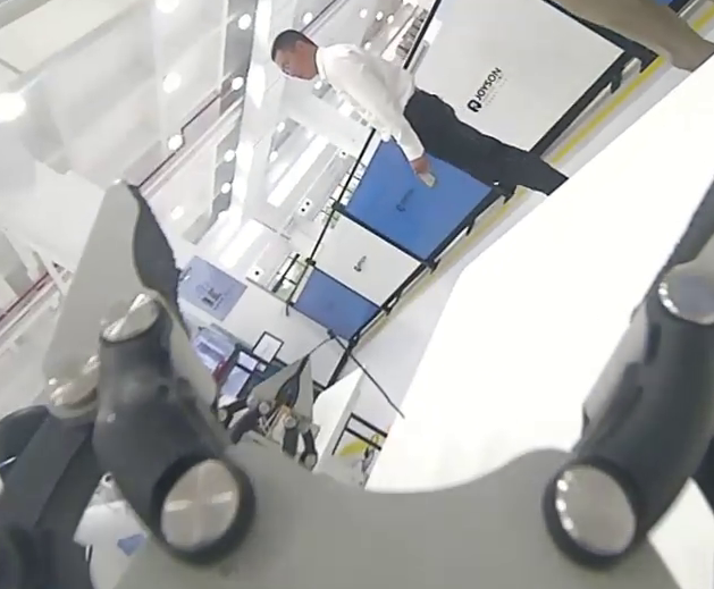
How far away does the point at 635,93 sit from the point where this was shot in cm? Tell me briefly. About 214 centimeters from the camera.
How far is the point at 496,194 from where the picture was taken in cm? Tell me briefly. Around 348 centimeters.
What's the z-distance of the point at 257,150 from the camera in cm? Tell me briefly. 514 centimeters, roughly.
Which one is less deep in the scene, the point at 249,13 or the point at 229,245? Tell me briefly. The point at 249,13, by the look of it.
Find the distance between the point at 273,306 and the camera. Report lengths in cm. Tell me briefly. Estimated at 557 centimeters.
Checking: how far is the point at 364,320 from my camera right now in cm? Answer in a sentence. The point at 364,320 sits about 549 centimeters away.
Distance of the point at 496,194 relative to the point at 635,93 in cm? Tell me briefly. Somewhere around 139 centimeters.
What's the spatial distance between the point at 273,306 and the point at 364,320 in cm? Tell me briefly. 96 centimeters
